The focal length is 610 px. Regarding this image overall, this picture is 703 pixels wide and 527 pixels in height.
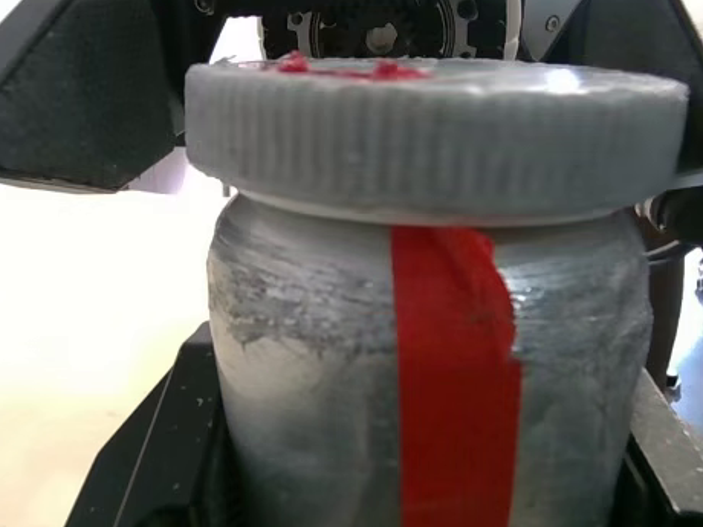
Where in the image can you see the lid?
[434,127]

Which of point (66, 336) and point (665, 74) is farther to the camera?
point (66, 336)

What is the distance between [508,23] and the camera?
12.5 centimetres

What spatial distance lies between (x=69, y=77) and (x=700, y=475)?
0.269 ft

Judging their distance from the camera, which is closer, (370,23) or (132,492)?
(132,492)

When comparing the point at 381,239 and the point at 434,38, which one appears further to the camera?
the point at 434,38

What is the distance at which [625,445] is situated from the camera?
0.062 m

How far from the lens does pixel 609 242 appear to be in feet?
0.194

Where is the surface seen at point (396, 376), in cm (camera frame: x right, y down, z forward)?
(0.4, 1.0, 5.4)

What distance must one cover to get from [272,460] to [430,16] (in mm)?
89

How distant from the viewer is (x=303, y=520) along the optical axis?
60 mm

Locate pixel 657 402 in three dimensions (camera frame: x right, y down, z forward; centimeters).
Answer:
(3.5, 1.6, 6.8)

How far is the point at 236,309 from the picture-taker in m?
0.059

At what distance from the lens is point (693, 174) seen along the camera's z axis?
6.2 centimetres

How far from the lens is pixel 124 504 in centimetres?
5.6

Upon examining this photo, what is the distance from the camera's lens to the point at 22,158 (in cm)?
6.5
